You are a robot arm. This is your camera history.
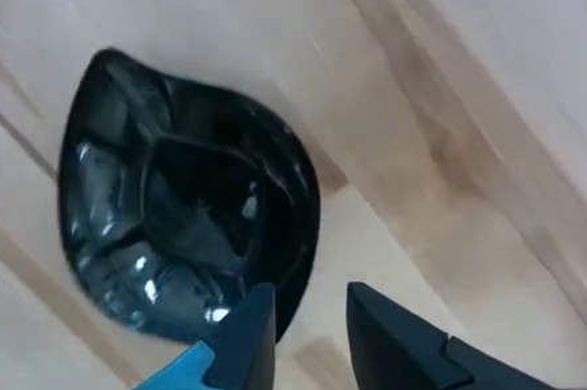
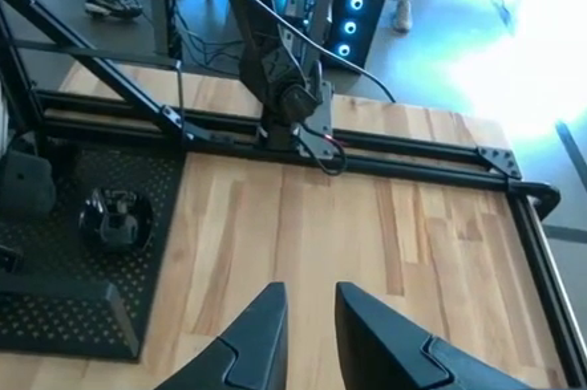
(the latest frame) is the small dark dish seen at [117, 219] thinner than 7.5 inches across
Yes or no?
yes
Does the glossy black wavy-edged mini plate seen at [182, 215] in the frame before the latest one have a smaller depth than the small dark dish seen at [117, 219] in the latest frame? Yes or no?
yes
